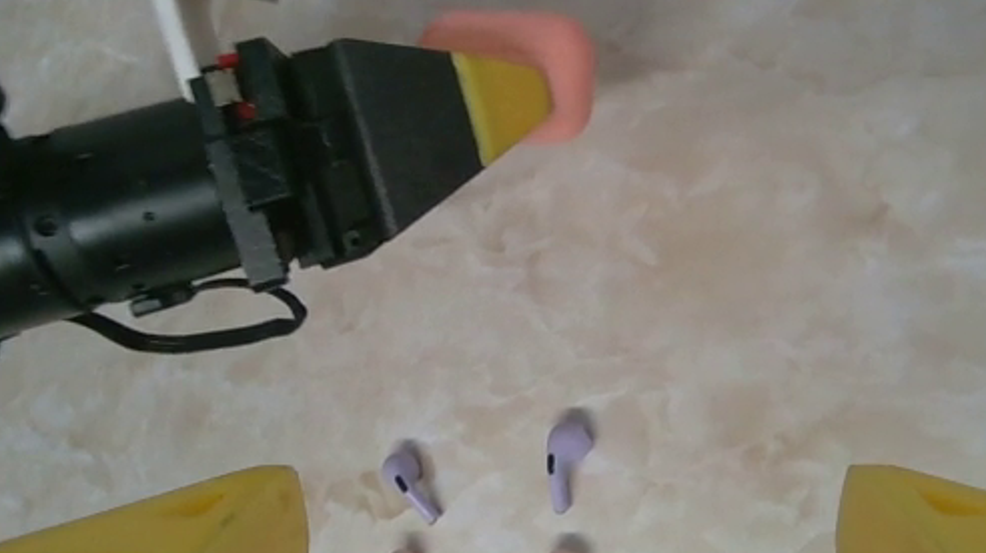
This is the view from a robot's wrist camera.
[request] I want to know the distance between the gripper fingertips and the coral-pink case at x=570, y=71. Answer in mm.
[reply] 185
